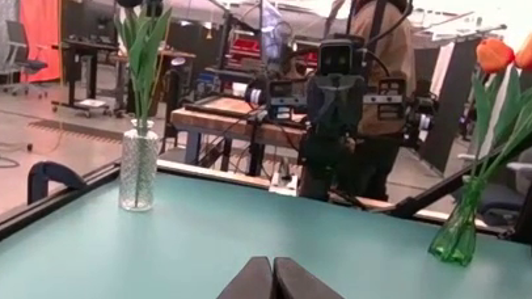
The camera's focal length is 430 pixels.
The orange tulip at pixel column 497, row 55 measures 4.1 centimetres across.
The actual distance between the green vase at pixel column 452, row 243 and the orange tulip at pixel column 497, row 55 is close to 26.8 centimetres.
